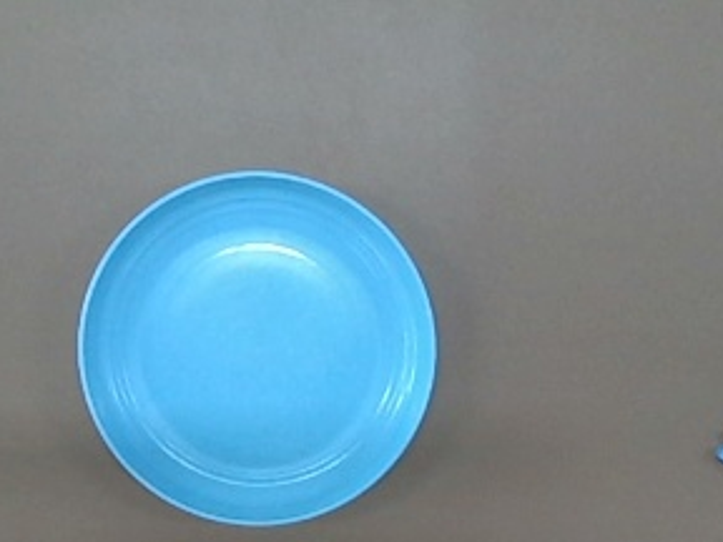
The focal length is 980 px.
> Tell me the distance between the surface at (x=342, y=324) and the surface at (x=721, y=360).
22.5 cm
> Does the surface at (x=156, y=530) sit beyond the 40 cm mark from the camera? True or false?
True
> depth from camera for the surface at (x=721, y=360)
58.2 cm
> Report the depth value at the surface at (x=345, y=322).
55.7 cm
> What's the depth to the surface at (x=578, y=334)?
57.5 cm
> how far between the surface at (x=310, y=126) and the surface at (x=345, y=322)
11.0 cm
